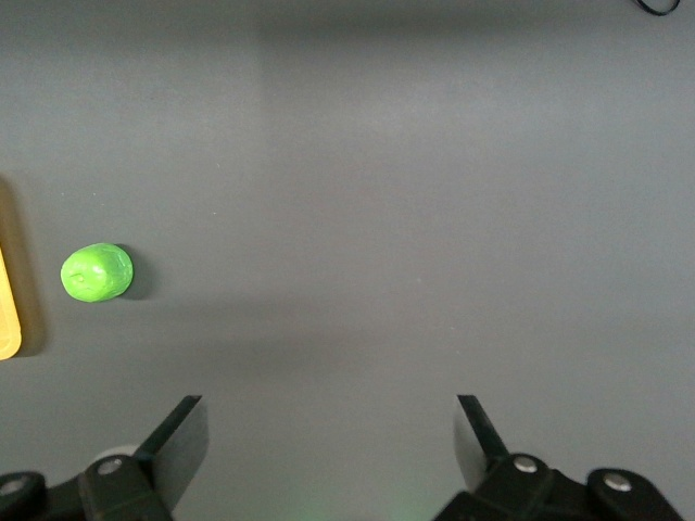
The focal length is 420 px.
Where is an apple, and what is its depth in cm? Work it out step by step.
Position in the image: (97, 271)
Endpoints: (88, 245), (106, 300)
Span in pixels = √((106 - 88)² + (300 - 245)²) = 58 px
Actual span ≈ 7.3 cm
Depth = focal length × actual span / span in pixels = 420 × 7.3 / 58 = 52.9 cm
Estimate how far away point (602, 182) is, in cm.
55.3
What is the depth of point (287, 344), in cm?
60.4
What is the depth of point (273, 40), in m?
0.52
